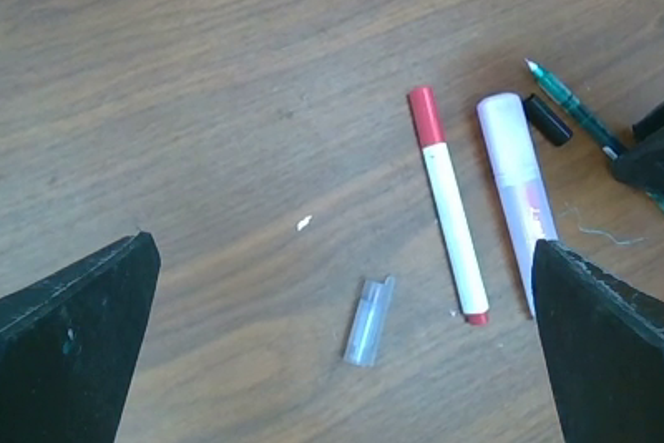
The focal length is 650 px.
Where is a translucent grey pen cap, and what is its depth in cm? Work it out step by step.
Location: (361, 352)
Endpoints: (358, 363), (380, 283)
Size in pixels = √((380 − 358)² + (363 − 283)²) = 83 px
Actual size ≈ 3.9 cm
Depth = focal length × actual size ÷ size in pixels = 650 × 3.9 ÷ 83 = 30.5 cm
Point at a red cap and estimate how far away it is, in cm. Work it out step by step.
Location: (424, 107)
Endpoints: (417, 87), (433, 142)
Size in pixels = √((433 − 417)² + (142 − 87)²) = 57 px
Actual size ≈ 3.0 cm
Depth = focal length × actual size ÷ size in pixels = 650 × 3.0 ÷ 57 = 34.2 cm
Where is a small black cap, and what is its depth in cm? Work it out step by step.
Location: (541, 116)
Endpoints: (525, 99), (565, 142)
Size in pixels = √((565 − 525)² + (142 − 99)²) = 59 px
Actual size ≈ 3.2 cm
Depth = focal length × actual size ÷ size in pixels = 650 × 3.2 ÷ 59 = 35.3 cm
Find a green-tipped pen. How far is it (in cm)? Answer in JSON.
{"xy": [553, 87], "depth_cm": 34.3}
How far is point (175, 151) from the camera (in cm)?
30.7
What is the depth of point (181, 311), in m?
0.298
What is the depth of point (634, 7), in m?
0.375
